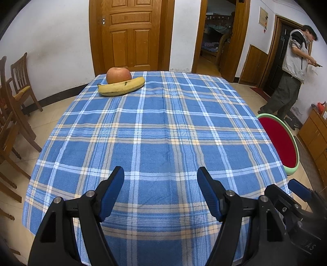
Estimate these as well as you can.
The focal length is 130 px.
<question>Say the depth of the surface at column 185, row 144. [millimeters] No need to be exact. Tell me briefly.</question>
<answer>217 mm or so.</answer>
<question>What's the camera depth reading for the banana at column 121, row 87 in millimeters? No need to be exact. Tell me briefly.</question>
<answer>296 mm.</answer>
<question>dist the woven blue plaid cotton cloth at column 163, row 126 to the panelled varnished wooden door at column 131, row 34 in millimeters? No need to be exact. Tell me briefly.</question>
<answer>About 1677 mm, straight-line.</answer>
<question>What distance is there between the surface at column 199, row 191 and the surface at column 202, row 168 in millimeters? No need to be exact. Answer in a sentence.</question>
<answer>I get 73 mm.</answer>
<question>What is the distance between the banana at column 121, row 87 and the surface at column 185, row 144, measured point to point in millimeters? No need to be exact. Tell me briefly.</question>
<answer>Around 217 mm, point to point.</answer>
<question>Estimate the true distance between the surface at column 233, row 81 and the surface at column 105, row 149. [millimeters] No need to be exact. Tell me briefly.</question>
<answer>Looks like 2565 mm.</answer>
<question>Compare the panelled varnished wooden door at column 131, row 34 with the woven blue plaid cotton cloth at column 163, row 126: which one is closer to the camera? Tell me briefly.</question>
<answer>The woven blue plaid cotton cloth.</answer>
